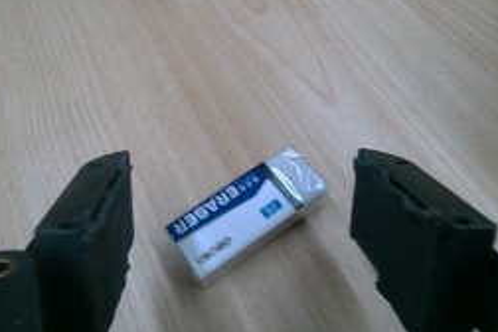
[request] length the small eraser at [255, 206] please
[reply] 41 millimetres.
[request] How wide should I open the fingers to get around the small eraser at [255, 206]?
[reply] 18 millimetres.
